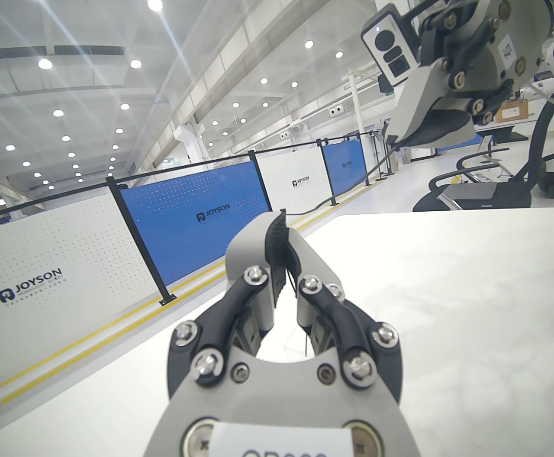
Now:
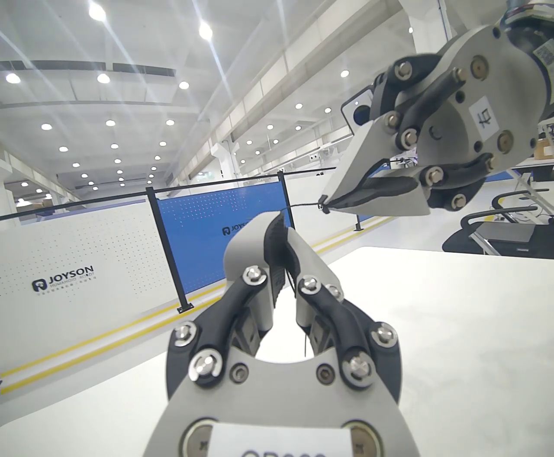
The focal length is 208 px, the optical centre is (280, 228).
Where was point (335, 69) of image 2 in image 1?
[299, 40]
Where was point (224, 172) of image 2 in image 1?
[191, 157]
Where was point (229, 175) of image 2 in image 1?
[197, 160]
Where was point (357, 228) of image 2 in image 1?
[333, 203]
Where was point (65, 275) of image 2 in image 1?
[32, 281]
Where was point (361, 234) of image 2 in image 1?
[337, 208]
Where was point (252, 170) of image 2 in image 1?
[222, 153]
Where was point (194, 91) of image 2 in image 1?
[148, 69]
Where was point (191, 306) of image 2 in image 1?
[174, 297]
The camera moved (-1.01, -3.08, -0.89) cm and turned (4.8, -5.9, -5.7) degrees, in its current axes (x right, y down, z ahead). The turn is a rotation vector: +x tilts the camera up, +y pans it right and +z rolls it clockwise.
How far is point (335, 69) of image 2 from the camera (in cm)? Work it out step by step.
In image 1: (299, 40)
Lens distortion: too large to triangulate
Depth: about 436.9 cm
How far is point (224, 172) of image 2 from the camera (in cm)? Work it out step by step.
In image 1: (191, 157)
Lens distortion: small
With the camera's turn undone = (191, 157) rotated by (-4.8, 5.9, 5.7) degrees = (223, 171)
Disparity in x = 223 - 224 = -1 px, too small to triangulate
Depth: about 574.5 cm
